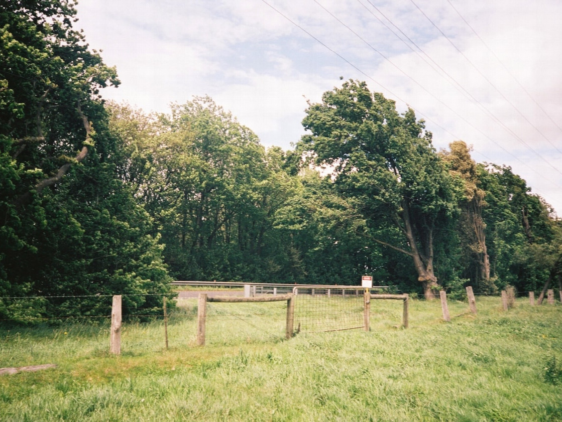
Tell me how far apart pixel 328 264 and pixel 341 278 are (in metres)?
2.34

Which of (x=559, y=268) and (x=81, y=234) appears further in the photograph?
(x=559, y=268)

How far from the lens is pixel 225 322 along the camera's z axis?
53.3 ft

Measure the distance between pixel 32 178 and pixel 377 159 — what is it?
25.8m

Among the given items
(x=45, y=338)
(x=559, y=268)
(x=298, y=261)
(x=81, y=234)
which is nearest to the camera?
(x=45, y=338)

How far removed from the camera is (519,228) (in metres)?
46.3

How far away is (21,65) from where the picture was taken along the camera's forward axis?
1276 cm

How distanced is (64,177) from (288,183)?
94.5ft

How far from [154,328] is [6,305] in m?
4.83

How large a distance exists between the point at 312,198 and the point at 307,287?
9027 mm

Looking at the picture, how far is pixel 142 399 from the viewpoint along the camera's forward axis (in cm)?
596

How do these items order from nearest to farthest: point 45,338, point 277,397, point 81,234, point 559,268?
1. point 277,397
2. point 45,338
3. point 81,234
4. point 559,268

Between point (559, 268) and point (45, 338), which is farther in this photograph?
point (559, 268)

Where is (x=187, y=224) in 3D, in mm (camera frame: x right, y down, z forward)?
(-10450, 1499, 41410)

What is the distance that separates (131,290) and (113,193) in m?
5.01

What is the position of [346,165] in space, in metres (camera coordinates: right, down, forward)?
(5.77, -4.01, 32.68)

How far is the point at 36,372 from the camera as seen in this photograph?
7.59 m

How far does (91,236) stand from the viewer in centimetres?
1638

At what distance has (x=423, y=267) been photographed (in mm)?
34418

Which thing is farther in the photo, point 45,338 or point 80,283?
point 80,283

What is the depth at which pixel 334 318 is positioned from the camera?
16345 millimetres

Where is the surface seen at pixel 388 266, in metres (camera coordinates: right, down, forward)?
(12.35, 6.37, 42.58)

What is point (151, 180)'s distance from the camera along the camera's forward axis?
34.9m
